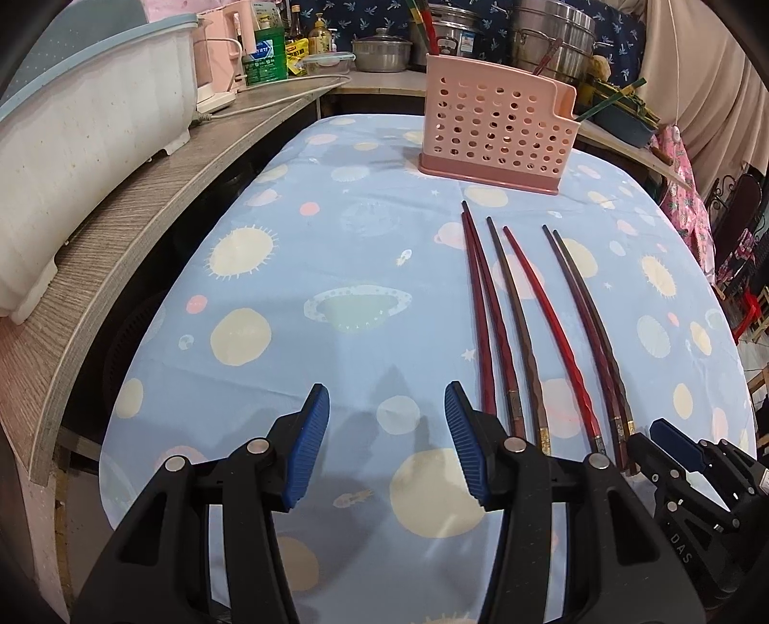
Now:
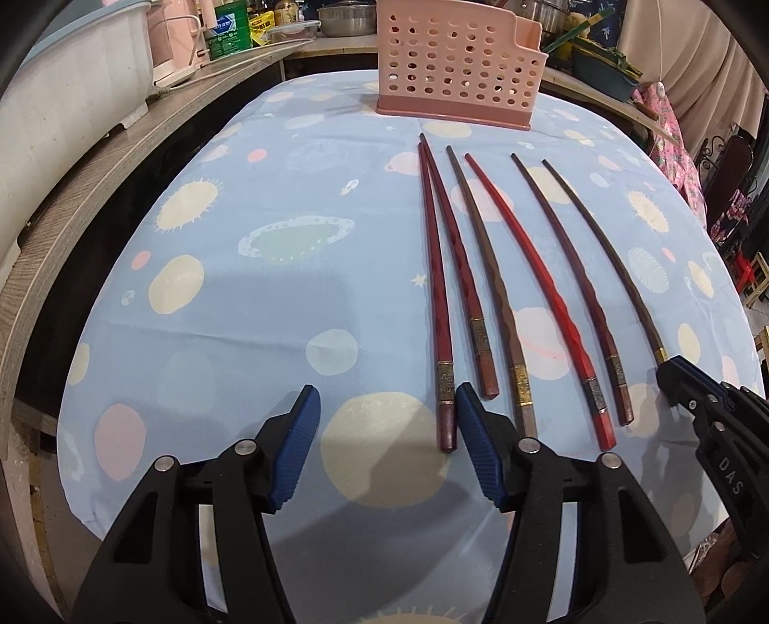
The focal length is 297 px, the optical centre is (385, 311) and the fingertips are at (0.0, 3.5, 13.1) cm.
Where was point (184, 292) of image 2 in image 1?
[251, 346]
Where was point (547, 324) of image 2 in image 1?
[566, 392]
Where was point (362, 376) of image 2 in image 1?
[423, 435]
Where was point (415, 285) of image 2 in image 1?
[465, 359]
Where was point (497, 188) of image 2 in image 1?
[531, 265]
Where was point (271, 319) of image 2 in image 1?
[342, 383]
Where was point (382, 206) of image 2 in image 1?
[435, 281]
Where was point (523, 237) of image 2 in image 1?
[551, 313]
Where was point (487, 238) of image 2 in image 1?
[522, 315]
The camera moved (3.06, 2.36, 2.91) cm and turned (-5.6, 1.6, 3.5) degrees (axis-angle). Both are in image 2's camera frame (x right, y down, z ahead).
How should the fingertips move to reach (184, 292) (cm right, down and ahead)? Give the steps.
In image 1: (251, 346)
Lens distortion: too large to triangulate
Depth ≈ 15.3 cm
Right of the camera ≈ -12.5 cm
Down from the camera ≈ -1.2 cm
From the fingertips = (right, down, depth) - fingertips = (-12.5, -1.2, 15.3) - (0.0, 3.5, 13.1) = (-12.5, -4.7, 2.2) cm
Is that point where the fingertips would close? no
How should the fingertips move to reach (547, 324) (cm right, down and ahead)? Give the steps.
In image 1: (566, 392)
Lens distortion: too large to triangulate
Depth ≈ 14.3 cm
Right of the camera ≈ 8.7 cm
Down from the camera ≈ 0.7 cm
From the fingertips = (right, down, depth) - fingertips = (8.7, 0.7, 14.3) - (0.0, 3.5, 13.1) = (8.7, -2.8, 1.2) cm
Is that point where the fingertips would close? no
